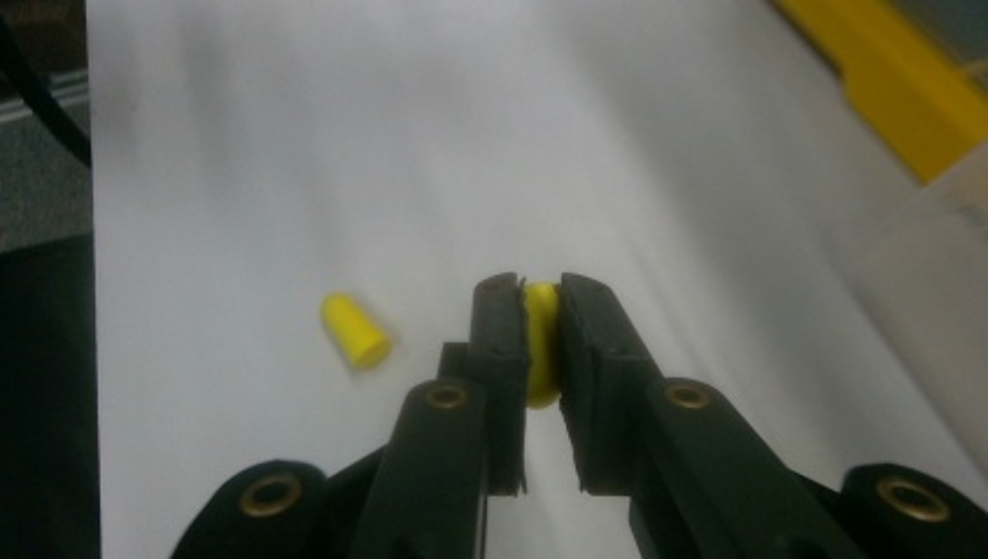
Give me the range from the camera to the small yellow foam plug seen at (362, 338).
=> Around 14.7 cm.
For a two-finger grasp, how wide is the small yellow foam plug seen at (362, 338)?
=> Around 1.1 cm.
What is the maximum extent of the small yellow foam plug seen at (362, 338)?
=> Around 2.5 cm.
